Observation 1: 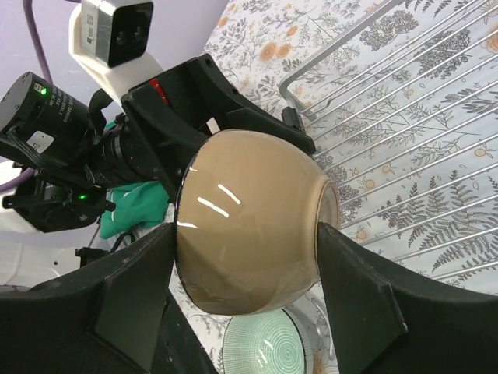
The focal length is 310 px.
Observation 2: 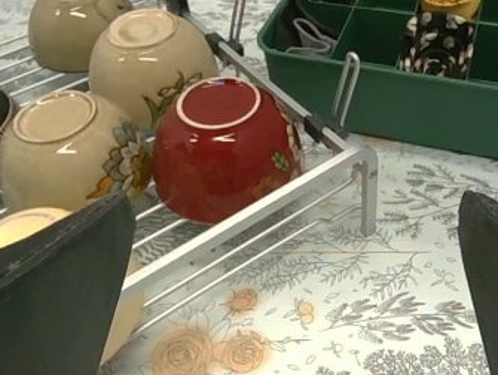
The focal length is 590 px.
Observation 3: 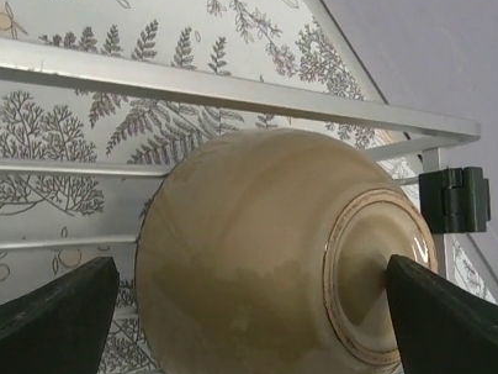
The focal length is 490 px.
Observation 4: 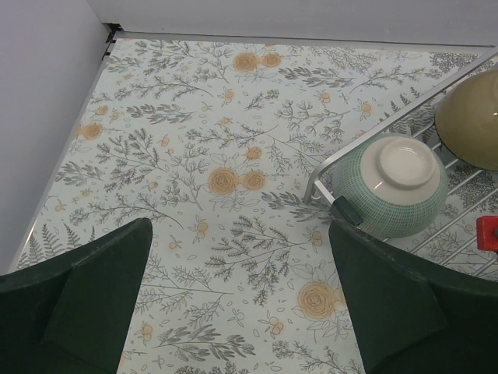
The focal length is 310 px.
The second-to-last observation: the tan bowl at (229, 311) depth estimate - 13 cm
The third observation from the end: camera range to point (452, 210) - 46 cm
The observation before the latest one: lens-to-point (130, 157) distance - 21 cm
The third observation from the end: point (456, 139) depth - 48 cm
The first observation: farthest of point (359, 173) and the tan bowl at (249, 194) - Point (359, 173)
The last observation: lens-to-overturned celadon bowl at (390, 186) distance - 27 cm
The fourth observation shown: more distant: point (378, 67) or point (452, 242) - Point (378, 67)
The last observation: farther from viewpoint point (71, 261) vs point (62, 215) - Point (62, 215)
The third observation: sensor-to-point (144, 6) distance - 23 cm
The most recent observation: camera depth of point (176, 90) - 47 cm
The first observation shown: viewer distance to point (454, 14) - 35 cm
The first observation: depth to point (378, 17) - 31 cm
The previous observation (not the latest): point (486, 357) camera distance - 8 cm
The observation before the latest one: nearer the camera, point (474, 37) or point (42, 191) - Point (42, 191)
